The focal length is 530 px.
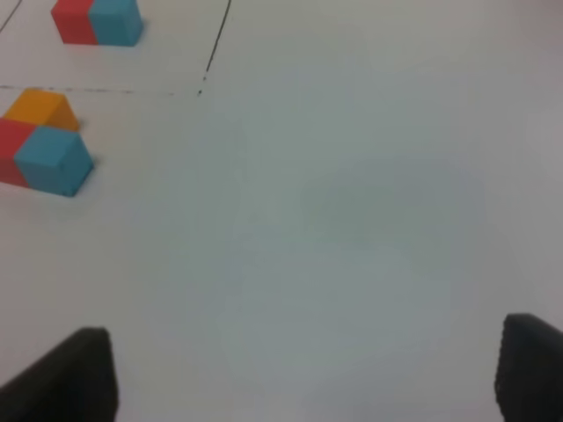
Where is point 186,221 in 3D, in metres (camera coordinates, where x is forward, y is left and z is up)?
(0.415, 0.073, -0.005)

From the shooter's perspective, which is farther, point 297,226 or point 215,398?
point 297,226

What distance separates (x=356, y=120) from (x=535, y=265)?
7.62 inches

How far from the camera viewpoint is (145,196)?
1.415 ft

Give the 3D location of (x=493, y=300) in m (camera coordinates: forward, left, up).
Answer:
(0.366, -0.147, -0.059)

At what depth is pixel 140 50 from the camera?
1.821ft

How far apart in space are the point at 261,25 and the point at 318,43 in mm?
70

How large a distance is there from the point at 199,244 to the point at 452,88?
28.7 centimetres

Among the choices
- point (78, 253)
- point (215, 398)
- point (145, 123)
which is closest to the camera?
point (215, 398)

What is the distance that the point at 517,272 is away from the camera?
38.0cm

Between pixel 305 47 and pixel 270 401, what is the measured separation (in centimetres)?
36.9

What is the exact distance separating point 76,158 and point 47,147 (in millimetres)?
22

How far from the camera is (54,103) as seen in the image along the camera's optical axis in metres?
0.46

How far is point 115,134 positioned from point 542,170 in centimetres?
36.6

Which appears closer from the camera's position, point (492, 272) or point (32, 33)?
point (492, 272)

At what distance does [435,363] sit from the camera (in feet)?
1.11

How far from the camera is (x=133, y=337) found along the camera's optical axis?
355mm

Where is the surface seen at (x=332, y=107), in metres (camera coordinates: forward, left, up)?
(0.494, -0.049, 0.099)

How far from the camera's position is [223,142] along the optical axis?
1.536 feet

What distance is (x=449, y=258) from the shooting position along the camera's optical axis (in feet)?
1.27

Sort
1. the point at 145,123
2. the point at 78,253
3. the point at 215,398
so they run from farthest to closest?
the point at 145,123 → the point at 78,253 → the point at 215,398

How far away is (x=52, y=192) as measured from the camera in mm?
432

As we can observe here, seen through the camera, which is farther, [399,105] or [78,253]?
[399,105]
